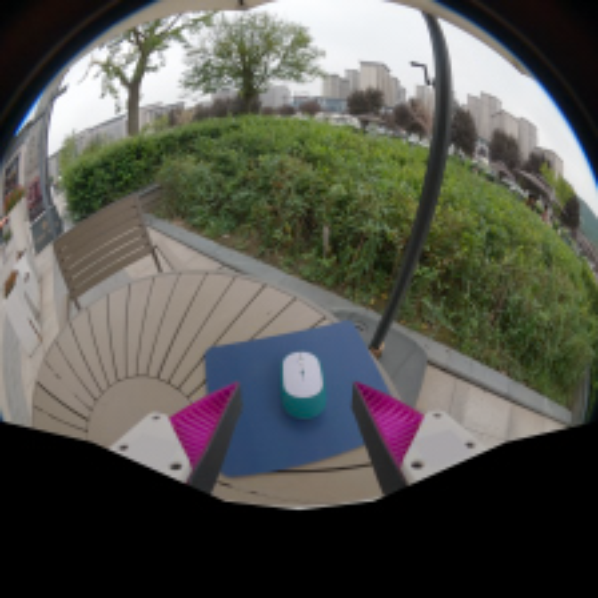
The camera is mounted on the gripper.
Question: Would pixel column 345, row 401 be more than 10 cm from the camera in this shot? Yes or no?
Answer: yes

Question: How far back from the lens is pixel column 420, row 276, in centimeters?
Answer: approximately 120.6 cm

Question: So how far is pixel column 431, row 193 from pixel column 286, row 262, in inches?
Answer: approximately 50.7 in

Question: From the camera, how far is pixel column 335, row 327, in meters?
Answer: approximately 0.389 m

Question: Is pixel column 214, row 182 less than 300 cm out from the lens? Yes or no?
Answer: yes

